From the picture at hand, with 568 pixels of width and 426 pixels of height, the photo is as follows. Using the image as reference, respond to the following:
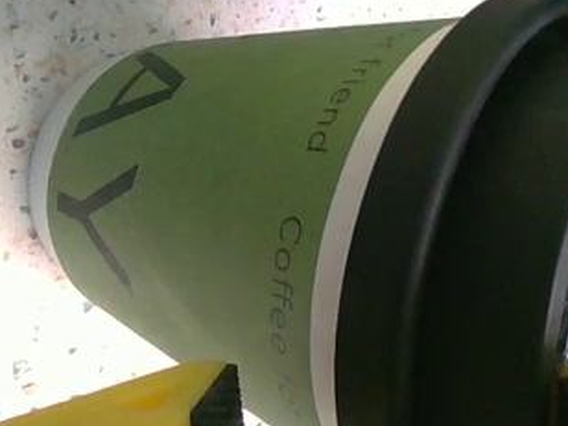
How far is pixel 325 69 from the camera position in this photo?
108 millimetres

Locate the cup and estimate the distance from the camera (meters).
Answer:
(235, 229), 0.106 meters

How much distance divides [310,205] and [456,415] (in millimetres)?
31

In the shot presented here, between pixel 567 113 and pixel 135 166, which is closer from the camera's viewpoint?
pixel 567 113

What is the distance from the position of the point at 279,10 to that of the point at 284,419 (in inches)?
5.21

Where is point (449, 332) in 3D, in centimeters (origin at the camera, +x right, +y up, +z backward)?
(2.0, -1.4, -8.5)

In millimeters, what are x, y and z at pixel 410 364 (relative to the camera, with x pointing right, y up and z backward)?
(15, -17, -84)

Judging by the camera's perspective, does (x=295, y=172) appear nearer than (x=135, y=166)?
Yes

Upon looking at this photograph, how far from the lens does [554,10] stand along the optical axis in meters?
0.093

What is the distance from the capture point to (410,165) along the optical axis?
84 millimetres

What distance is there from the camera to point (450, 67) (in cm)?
8.8

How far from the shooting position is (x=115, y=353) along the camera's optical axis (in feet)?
0.624

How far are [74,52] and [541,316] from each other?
124 mm

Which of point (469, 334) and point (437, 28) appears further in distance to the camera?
point (437, 28)

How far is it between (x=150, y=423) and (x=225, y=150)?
0.046 m

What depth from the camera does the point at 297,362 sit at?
0.097m

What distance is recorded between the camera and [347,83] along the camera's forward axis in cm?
10.0

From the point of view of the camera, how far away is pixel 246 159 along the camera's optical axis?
0.107m
